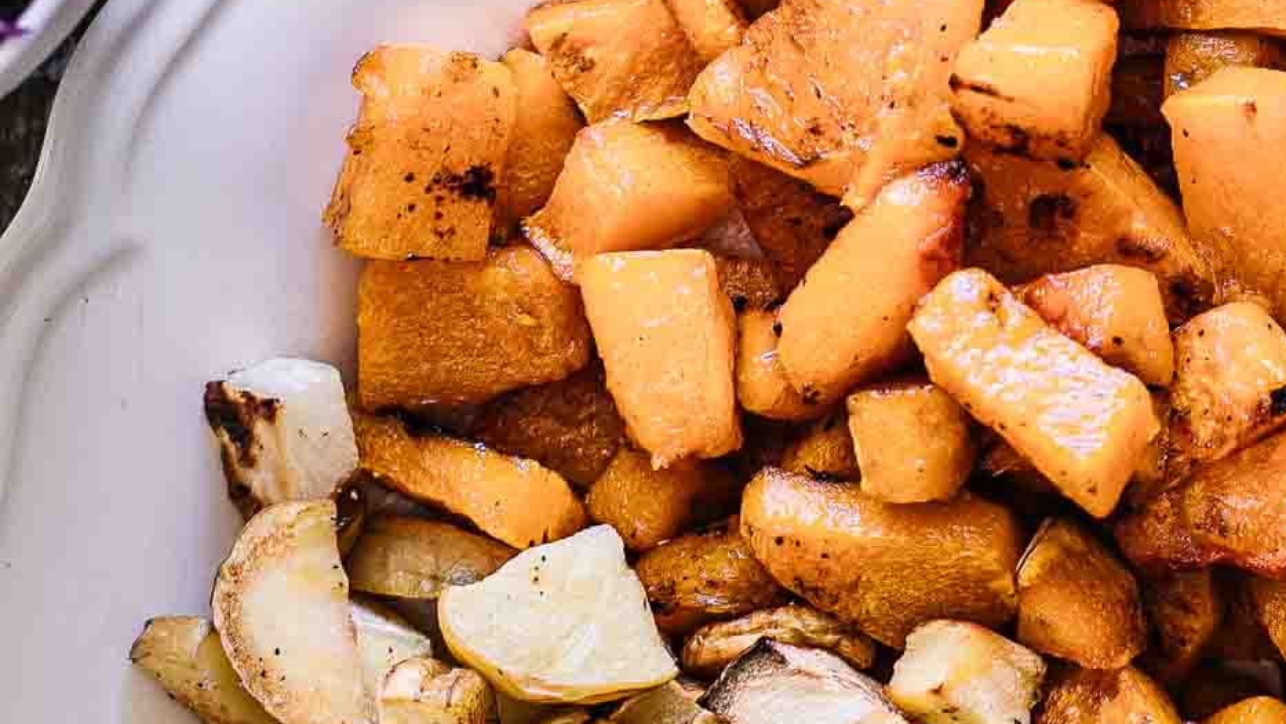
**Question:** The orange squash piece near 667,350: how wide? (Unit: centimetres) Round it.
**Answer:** For the orange squash piece near 667,350, the width is 2 centimetres.

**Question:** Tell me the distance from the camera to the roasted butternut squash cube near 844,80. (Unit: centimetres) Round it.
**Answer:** The distance between the lens and the roasted butternut squash cube near 844,80 is 43 centimetres.

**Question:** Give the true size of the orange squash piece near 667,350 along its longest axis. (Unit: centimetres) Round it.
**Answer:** The estimated length of the orange squash piece near 667,350 is 3 centimetres.

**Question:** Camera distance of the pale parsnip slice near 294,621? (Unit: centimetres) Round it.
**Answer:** The distance between the lens and the pale parsnip slice near 294,621 is 44 centimetres.

